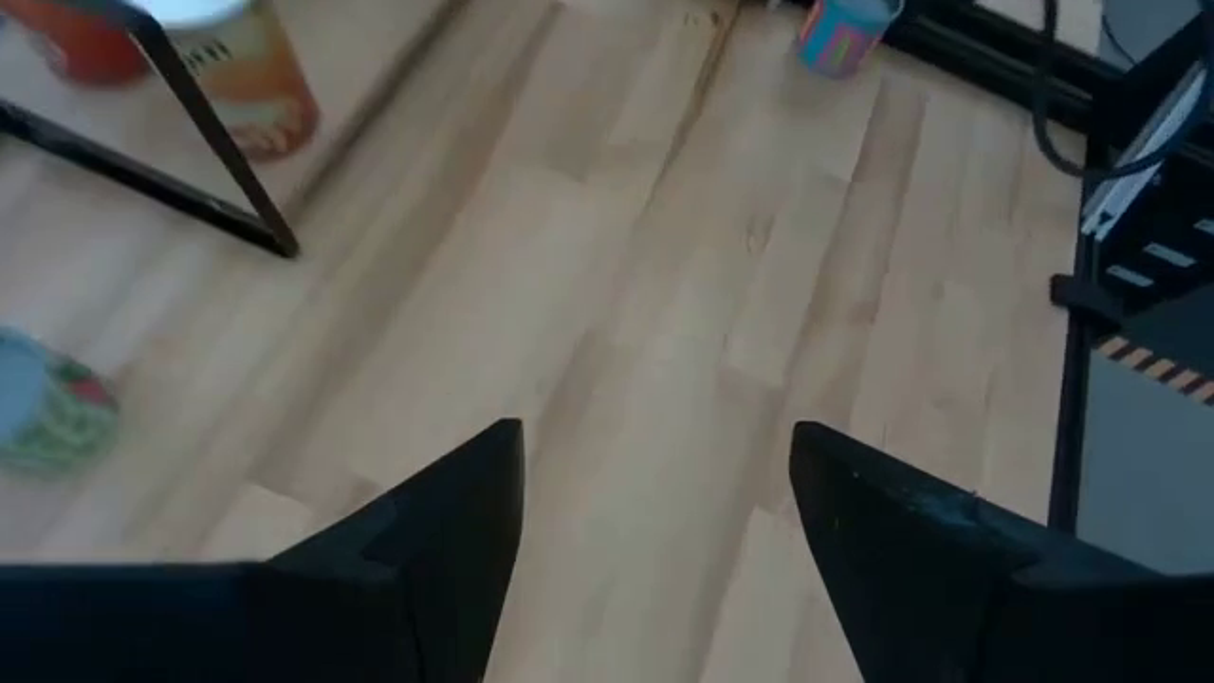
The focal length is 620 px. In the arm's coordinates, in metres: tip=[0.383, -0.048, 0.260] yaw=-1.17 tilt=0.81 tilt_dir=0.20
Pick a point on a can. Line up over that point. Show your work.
Can: at (57, 399)
Going straight down, the gripper lands at: (538, 578)
Error right in the image ≈ -0.240 m
Error up in the image ≈ 0.075 m
Image right, in the arm's axes = (cos(yaw), sin(yaw)) = (cos(-1.17), sin(-1.17)) = (0.390, -0.921)
Image up, in the arm's axes = (-sin(yaw), cos(yaw)) = (0.921, 0.390)
Move = error right × image right + error up × image up = -0.240 × (0.390, -0.921) + 0.075 × (0.921, 0.390) = (-0.025, 0.250) m
Goal = tip + move = (0.383, -0.048) + (-0.025, 0.250) = (0.358, 0.202) m
Distance to move = √((-0.025)² + 0.250²) = 0.251 m
Lined up already (within 0.02 m)? 0.251 ≥ 0.02, so no
